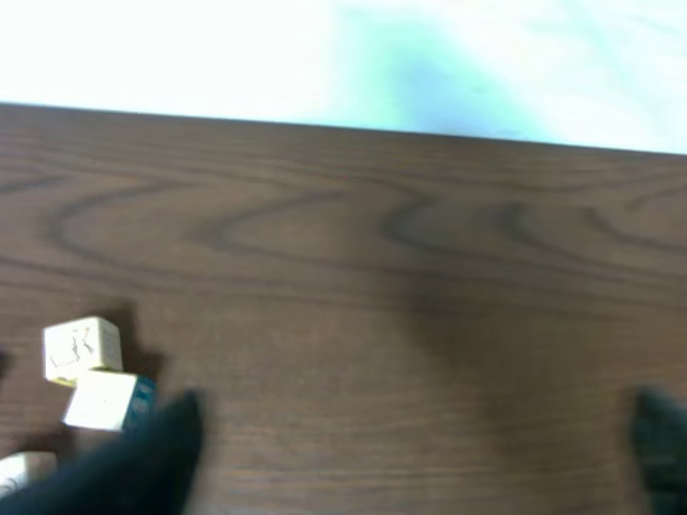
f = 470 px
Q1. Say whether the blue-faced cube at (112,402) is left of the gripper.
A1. Yep.

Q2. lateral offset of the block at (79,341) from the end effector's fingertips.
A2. 193 millimeters left.

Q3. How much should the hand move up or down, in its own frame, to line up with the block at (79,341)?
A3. 86 millimeters down.

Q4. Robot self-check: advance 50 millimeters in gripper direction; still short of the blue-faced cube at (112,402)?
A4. Yep.

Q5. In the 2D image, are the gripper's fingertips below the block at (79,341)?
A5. Yep.

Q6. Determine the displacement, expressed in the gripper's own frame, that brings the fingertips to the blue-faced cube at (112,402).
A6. 166 millimeters left, 110 millimeters down and 127 millimeters forward.

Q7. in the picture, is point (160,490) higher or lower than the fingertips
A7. Lower.

